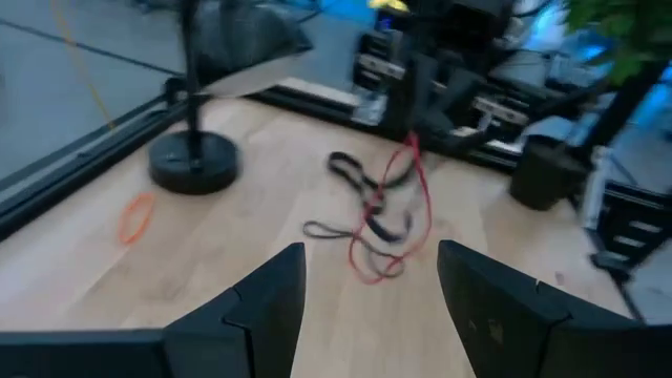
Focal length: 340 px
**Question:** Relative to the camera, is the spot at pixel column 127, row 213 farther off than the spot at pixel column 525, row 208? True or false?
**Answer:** false

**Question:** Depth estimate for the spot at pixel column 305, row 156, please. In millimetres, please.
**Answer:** 579 mm

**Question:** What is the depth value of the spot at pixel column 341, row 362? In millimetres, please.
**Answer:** 319 mm

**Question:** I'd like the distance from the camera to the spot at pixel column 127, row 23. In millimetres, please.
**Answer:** 3353 mm

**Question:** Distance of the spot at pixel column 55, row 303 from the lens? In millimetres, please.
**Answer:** 309 mm

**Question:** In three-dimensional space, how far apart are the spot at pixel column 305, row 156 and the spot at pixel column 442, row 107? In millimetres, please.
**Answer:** 324 mm

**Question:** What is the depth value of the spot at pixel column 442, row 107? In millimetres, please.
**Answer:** 291 mm

